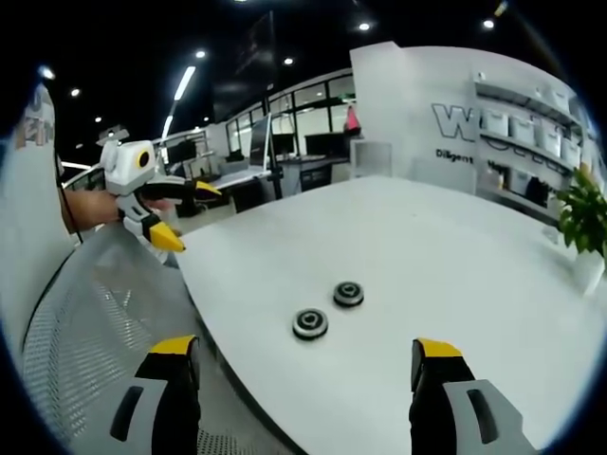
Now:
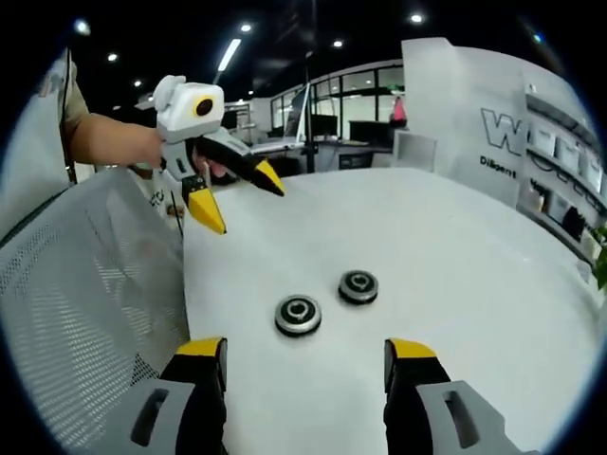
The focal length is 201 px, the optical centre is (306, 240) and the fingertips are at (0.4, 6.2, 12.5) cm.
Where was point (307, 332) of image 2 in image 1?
[320, 334]
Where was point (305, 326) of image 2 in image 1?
[318, 330]
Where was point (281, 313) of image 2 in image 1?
[297, 323]
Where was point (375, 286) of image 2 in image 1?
[361, 291]
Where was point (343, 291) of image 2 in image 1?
[338, 299]
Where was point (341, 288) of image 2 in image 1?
[336, 297]
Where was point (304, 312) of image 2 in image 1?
[315, 320]
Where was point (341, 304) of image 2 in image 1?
[339, 309]
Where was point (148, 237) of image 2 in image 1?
[157, 280]
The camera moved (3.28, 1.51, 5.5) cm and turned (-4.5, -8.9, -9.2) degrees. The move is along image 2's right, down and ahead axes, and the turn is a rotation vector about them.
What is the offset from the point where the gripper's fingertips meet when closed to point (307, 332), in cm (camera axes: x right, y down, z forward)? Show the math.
Match in image 1: (320, 334)
Lens distortion: small
With the camera's turn undone = (320, 334) rotated by (4.5, 8.9, 9.2) degrees = (337, 320)
Parallax in x = 337 − 307 = 30 px
Pixels from centre = 337 − 306 = 31 px
Depth = (focal length × move right − pixels from centre × move ahead) ÷ parallax = (201 × 3.28 − 31 × 5.5) ÷ 30 = (659.28 − 170.5) ÷ 30 = 488.78 ÷ 30 = 16.3 cm
Right of the camera ≈ 0.2 cm
Down from the camera ≈ 8.1 cm
From the fingertips = (right, down, depth) − fingertips = (0.2, 8.1, 16.3) − (0.4, 6.2, 12.5) = (-0.2, 1.9, 3.8) cm
Would the fingertips close on that exact spot? no
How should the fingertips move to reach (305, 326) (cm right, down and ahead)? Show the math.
Match in image 1: (318, 330)
Lens distortion: small
With the camera's turn undone = (318, 330) rotated by (4.5, 8.9, 9.2) degrees = (336, 316)
Parallax in x = 336 − 305 = 31 px
Pixels from centre = 336 − 306 = 30 px
Depth = (focal length × move right − pixels from centre × move ahead) ÷ parallax = (201 × 3.28 − 30 × 5.5) ÷ 31 = (659.28 − 165) ÷ 31 = 494.28 ÷ 31 = 15.9 cm
Right of the camera ≈ 0.0 cm
Down from the camera ≈ 7.3 cm
From the fingertips = (right, down, depth) − fingertips = (0.0, 7.3, 15.9) − (0.4, 6.2, 12.5) = (-0.4, 1.1, 3.4) cm
Would the fingertips close on that exact spot? no
